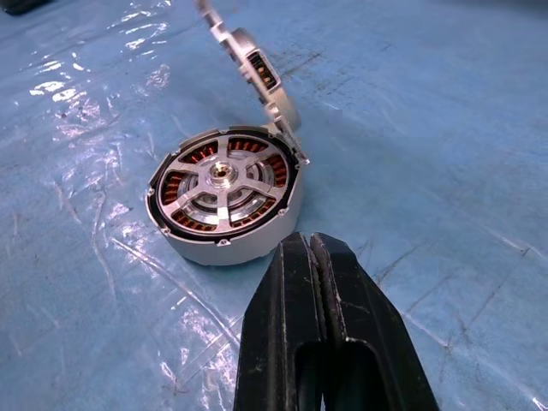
### Where along the depth axis is the housing at column 223, row 244, counting from the camera?
17.4 cm

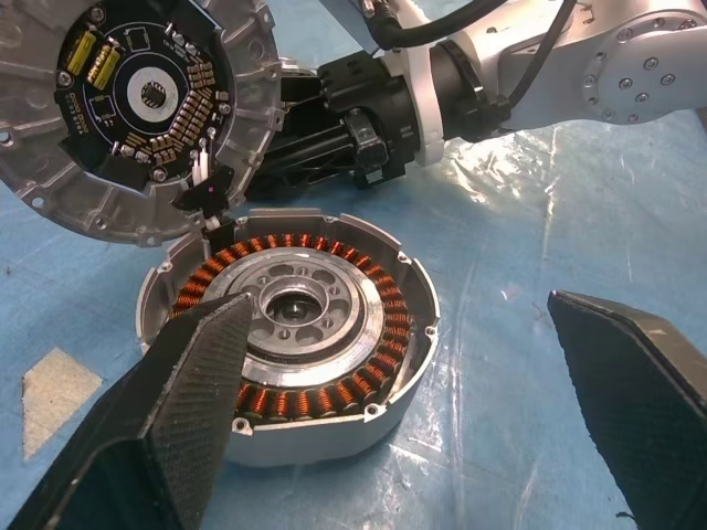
### Where along the depth axis is the housing at column 288, row 351, counting from the camera?
12.7 cm

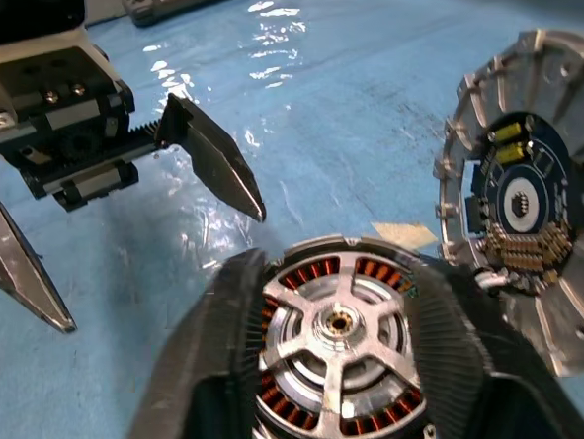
### Where along the depth axis is the finned silver lid at column 531, row 195, counting from the camera?
11.2 cm

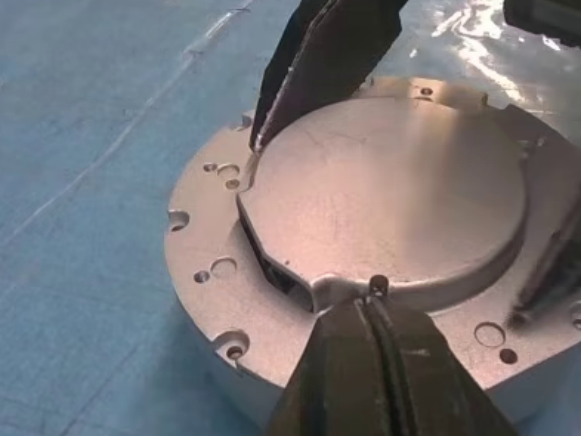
### Where along the depth axis is the motor housing at column 269, row 308, counting from the camera?
10.9 cm

